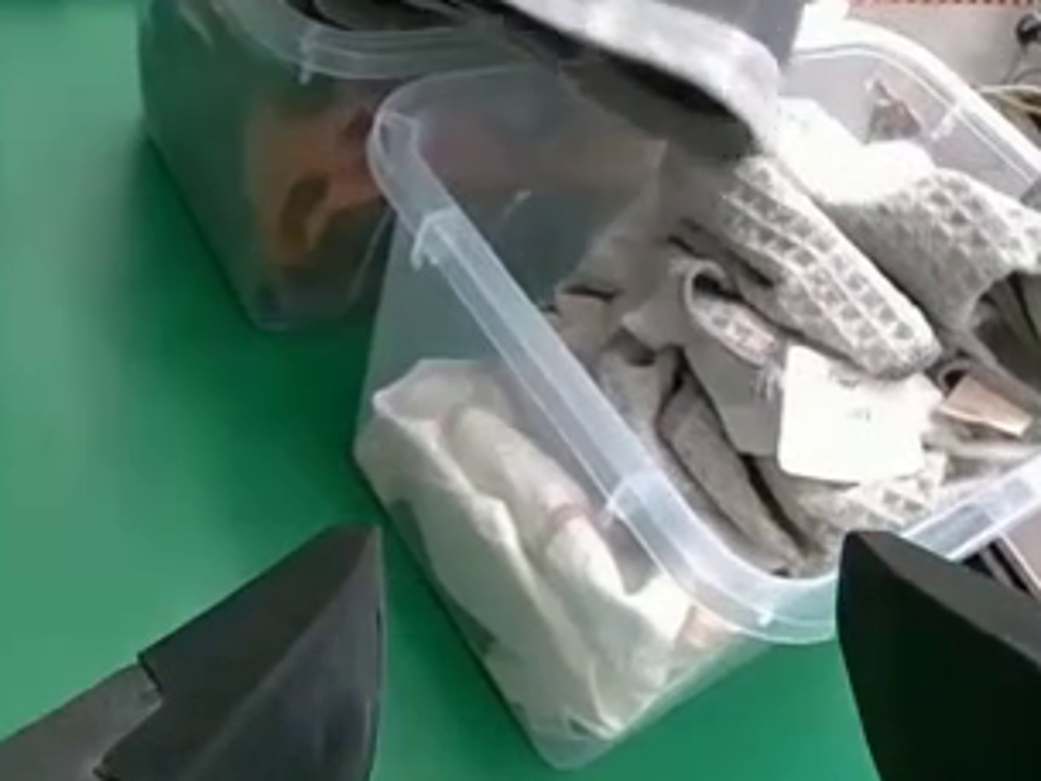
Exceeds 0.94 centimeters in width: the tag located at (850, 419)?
Yes
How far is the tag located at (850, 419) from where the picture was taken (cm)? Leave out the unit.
24
